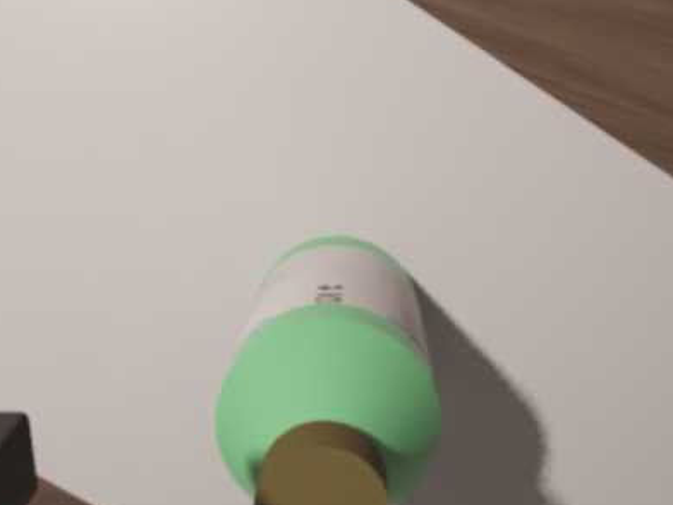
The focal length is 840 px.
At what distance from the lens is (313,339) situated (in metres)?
0.21

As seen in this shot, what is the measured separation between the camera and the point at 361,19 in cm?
28.9

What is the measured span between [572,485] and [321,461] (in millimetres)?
182

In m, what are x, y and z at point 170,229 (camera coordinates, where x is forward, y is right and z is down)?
(0.310, -0.060, -0.009)

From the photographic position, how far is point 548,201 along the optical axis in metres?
0.30

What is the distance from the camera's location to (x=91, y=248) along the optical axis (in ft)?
1.02

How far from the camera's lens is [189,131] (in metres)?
0.30

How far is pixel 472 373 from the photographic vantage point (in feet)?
1.05

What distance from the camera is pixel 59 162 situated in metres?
0.30

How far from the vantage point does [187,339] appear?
32.0 centimetres

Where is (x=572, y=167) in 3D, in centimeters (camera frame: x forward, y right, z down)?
(30.0, 8.4, -3.0)

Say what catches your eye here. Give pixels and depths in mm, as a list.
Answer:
- bottle (330, 401): 202 mm
